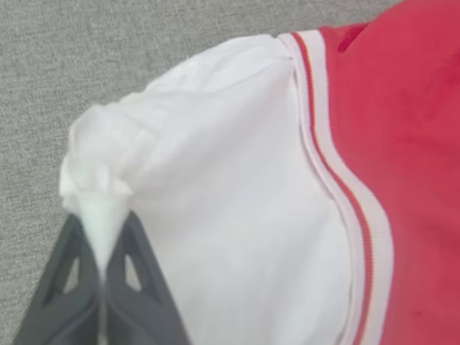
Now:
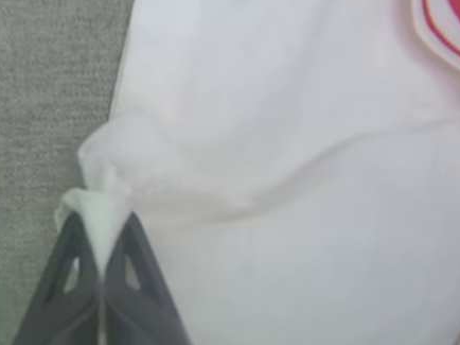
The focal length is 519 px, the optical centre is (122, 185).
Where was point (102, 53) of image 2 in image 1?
hidden
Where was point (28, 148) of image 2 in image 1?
out of view
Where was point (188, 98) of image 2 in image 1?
out of view
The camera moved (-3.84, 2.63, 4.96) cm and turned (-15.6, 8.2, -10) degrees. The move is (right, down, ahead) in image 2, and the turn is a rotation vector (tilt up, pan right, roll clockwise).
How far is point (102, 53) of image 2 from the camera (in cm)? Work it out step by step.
In image 1: hidden, so can't triangulate
Depth by eye ~ 12.3 cm
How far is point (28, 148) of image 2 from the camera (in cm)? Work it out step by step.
In image 1: out of view, so can't triangulate
Depth by eye ~ 11.9 cm
